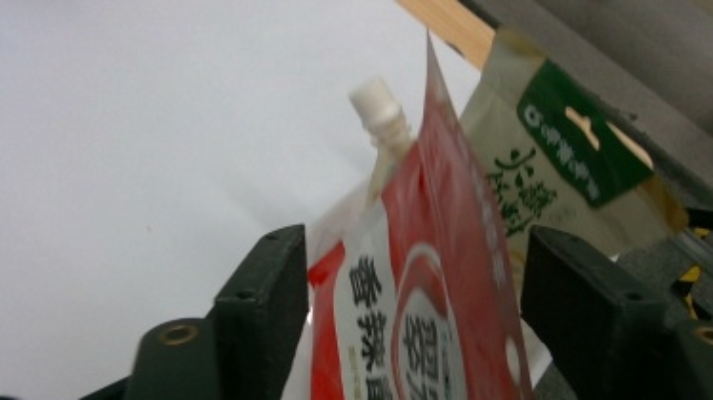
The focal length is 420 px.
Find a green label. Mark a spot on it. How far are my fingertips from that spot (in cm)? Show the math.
Where the fingertips would meet: at (413, 252), depth: about 11.2 cm
Green label: at (605, 172), depth: about 20.1 cm
Forward = object depth - fingertip depth = 20.1 - 11.2 = 8.9 cm
Right of the fingertips: about 10.1 cm
Down from the fingertips: about -3.4 cm
Distance = sqrt(forward^2 + right^2 + down^2) = sqrt(8.9^2 + 10.1^2 + (-3.4)^2) = 13.9 cm
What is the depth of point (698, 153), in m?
1.33
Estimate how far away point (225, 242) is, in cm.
29.8
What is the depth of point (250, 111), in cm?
34.6
